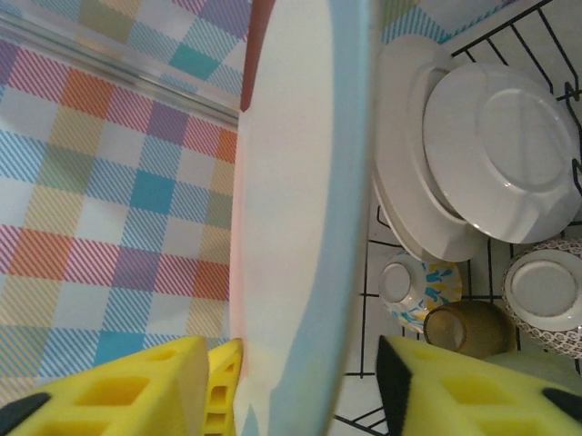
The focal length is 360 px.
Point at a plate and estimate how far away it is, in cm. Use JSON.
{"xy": [502, 140], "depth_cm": 34.2}
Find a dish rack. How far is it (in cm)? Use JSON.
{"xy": [528, 43], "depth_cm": 47.2}
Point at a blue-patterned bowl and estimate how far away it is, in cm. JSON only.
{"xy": [415, 286], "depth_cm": 44.2}
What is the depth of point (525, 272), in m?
0.335
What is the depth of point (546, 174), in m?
0.342
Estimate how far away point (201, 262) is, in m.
0.852
